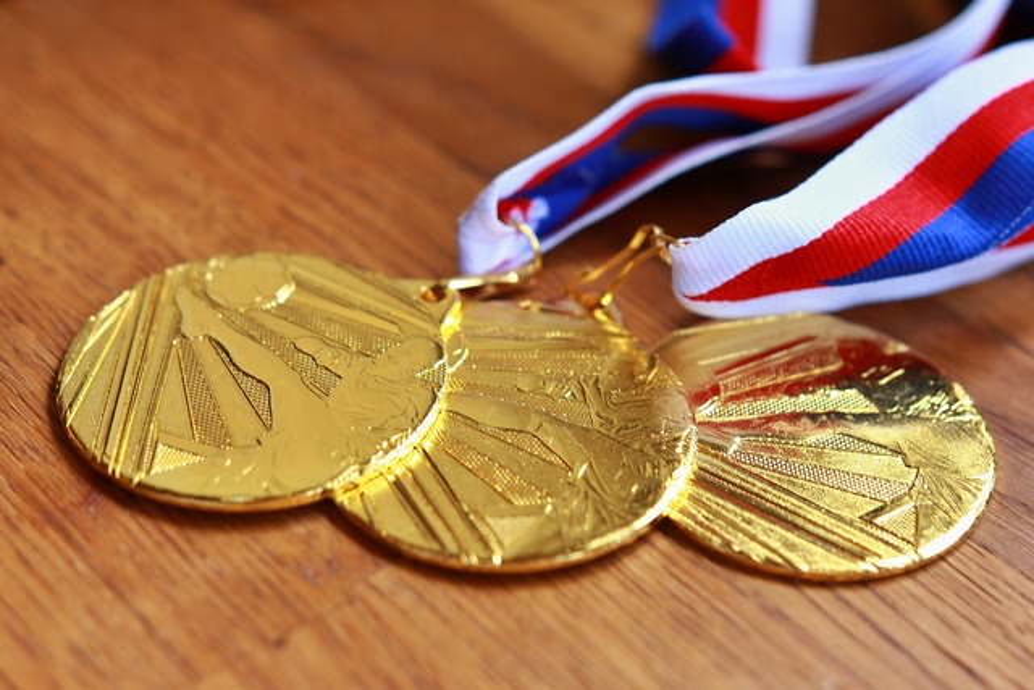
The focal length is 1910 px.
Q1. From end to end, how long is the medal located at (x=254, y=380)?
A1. 50 mm.

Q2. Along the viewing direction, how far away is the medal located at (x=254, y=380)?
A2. 248 mm.

